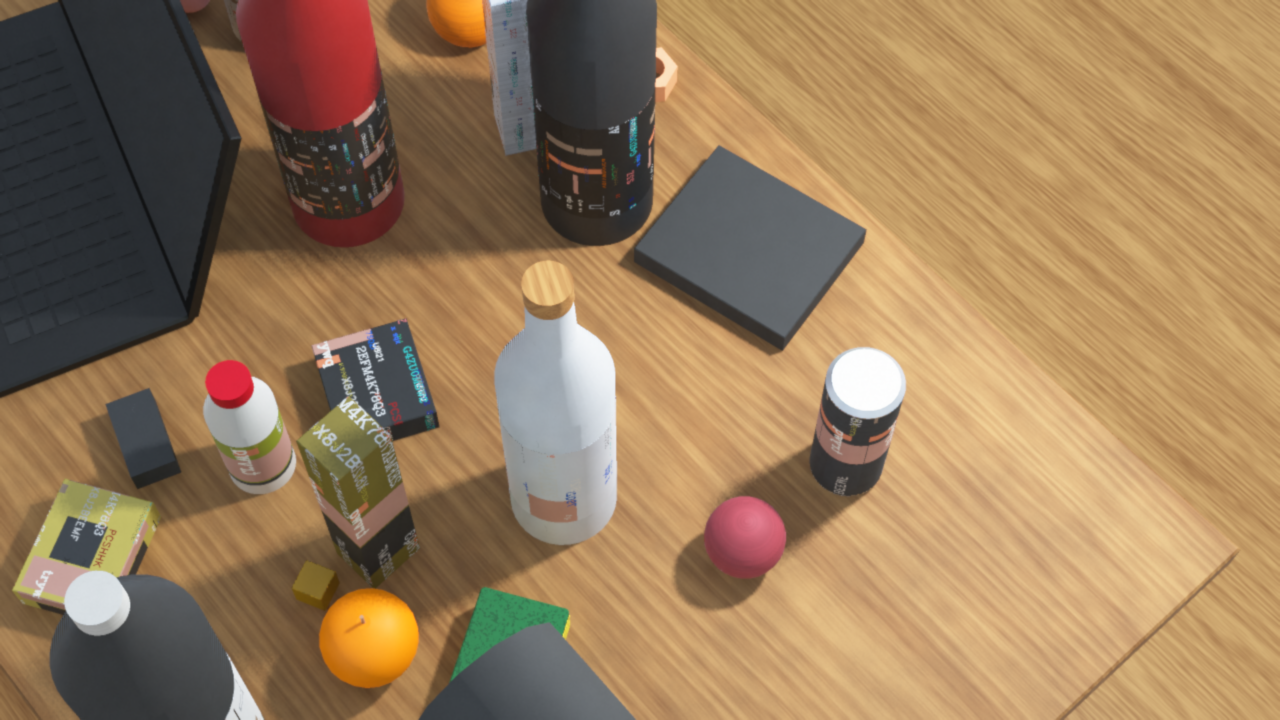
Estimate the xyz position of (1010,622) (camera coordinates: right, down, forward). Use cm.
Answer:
(25.7, 18.2, 129.8)

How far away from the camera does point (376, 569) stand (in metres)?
1.285

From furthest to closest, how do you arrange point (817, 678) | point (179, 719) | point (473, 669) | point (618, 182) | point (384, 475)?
point (618, 182), point (817, 678), point (384, 475), point (179, 719), point (473, 669)

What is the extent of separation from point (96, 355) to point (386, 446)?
1.089ft

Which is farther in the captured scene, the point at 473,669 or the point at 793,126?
the point at 793,126

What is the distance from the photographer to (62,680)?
40.29 inches

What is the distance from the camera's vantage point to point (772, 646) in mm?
1289

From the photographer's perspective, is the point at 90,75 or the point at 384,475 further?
the point at 90,75

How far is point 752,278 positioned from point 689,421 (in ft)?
0.397

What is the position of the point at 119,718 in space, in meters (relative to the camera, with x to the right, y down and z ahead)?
(-0.283, 0.195, 1.020)

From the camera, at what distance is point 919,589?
1310 millimetres

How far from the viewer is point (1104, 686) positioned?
212.8 centimetres

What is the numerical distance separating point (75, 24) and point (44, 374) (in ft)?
1.012

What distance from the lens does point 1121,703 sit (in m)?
2.118

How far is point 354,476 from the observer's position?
1.158 m

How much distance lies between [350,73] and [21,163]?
0.348 meters

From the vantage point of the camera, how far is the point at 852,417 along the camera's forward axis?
4.035 feet
